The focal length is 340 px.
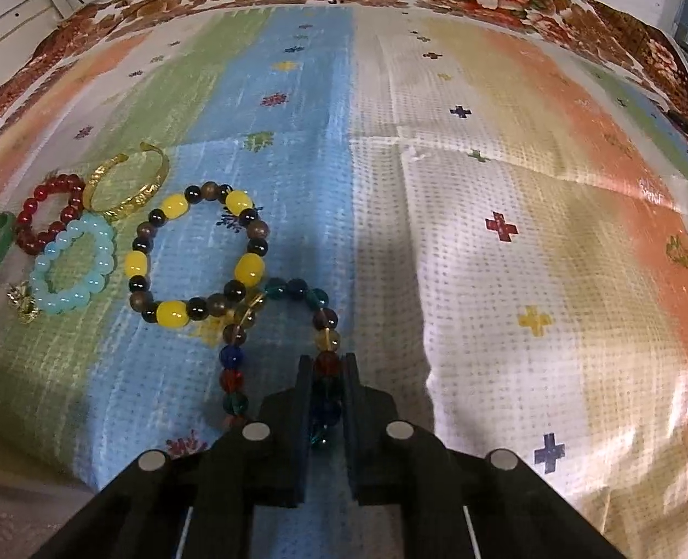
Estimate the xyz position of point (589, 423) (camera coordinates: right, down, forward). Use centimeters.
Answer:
(10.6, 6.1, 10.5)

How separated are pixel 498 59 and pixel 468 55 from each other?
0.05 metres

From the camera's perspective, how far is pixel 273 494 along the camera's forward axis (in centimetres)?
6.0

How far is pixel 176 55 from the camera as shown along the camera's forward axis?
1.010 ft

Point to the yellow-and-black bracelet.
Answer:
(197, 255)

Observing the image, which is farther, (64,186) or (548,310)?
(64,186)

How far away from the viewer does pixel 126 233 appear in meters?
0.16

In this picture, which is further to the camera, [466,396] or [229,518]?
[466,396]

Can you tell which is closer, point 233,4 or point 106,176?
point 106,176

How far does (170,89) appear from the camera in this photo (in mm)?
251

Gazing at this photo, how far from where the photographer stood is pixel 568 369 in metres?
0.12

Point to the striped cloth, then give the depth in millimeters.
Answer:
[522, 178], 188 millimeters

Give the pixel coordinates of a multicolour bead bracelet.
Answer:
(323,315)

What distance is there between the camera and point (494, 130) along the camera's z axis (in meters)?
0.21

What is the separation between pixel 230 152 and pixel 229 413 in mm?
155

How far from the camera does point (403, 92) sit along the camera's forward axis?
0.773ft

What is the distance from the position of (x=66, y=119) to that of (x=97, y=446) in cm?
35.6

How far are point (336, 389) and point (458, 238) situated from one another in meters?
0.09

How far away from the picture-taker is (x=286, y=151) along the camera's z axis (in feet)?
0.62

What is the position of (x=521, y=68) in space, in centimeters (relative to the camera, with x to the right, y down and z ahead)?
(21.9, -25.6, 30.7)
